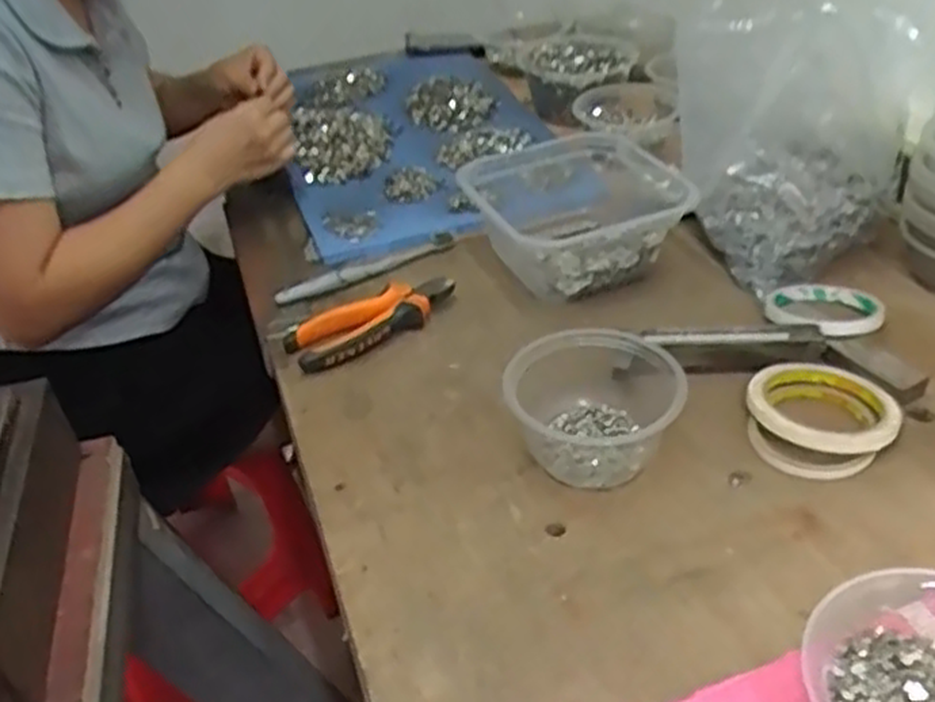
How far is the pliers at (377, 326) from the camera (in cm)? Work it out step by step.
Edge pixels: (287, 352), (450, 279)
Real size parallel to the image plane ~ 14.9 cm
Size in pixels = sqrt((450 - 287)**2 + (352 - 279)**2) = 179 px
Focal length ~ 850 px
Depth = focal length * real size / size in pixels = 850 * 14.9 / 179 = 70.8 cm
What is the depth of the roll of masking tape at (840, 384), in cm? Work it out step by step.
Edge pixels: (746, 386), (901, 428)
Real size parallel to the image plane ~ 11.3 cm
Size in pixels = sqrt((901 - 746)**2 + (428 - 386)**2) = 161 px
Depth = focal length * real size / size in pixels = 850 * 11.3 / 161 = 59.7 cm
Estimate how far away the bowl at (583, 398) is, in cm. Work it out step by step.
Edge pixels: (502, 396), (687, 396)
Real size parallel to the image plane ~ 12.7 cm
Size in pixels = 687 - 502 = 185 px
Depth = focal length * real size / size in pixels = 850 * 12.7 / 185 = 58.4 cm
